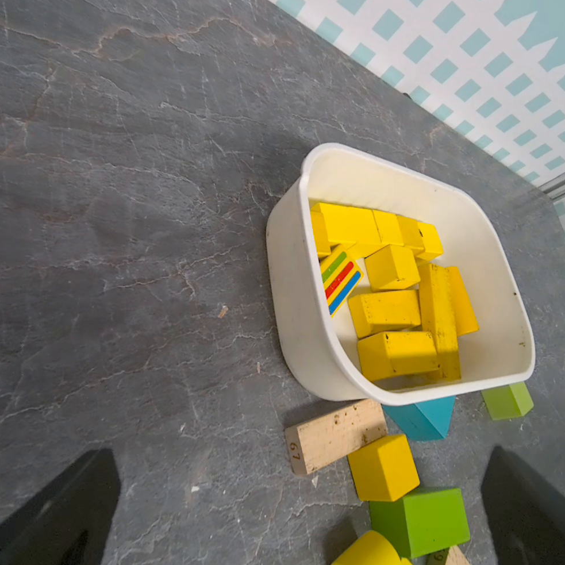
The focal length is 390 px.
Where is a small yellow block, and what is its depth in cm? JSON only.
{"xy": [381, 465], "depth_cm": 23.3}
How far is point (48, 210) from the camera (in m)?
0.201
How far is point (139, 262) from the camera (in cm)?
21.9
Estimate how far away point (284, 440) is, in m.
0.232
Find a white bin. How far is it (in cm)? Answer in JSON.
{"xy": [346, 175], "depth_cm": 29.4}
